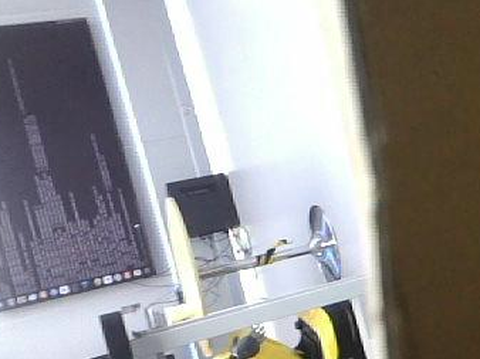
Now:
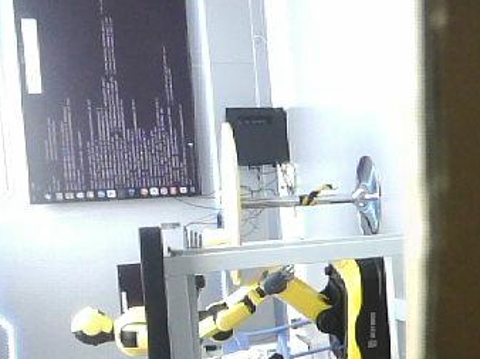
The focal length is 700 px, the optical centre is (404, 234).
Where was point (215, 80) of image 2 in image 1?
[150, 158]
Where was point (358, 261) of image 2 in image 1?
[326, 309]
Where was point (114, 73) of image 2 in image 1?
[46, 169]
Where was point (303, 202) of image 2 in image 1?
[261, 261]
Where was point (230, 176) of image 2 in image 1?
[183, 250]
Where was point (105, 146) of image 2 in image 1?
[50, 243]
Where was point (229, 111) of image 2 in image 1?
[170, 186]
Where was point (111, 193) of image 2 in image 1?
[64, 289]
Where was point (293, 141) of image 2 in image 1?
[240, 204]
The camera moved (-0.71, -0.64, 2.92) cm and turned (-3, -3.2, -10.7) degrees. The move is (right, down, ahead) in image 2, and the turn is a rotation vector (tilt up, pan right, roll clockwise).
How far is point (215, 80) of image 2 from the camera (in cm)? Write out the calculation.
Same point in image 1: (150, 158)
Lens distortion: small
Without the rotation = (150, 158) rotated by (3, 3.2, 10.7) degrees = (213, 81)
Parallax in x = 213 - 215 = -2 px, too small to triangulate
Estimated depth: about 513.8 cm
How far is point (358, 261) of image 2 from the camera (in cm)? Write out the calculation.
Same point in image 1: (326, 309)
Lens distortion: small
Without the rotation = (326, 309) rotated by (3, 3.2, 10.7) degrees = (356, 260)
Parallax in x = 356 - 358 = -2 px, too small to triangulate
Estimated depth: about 320.0 cm
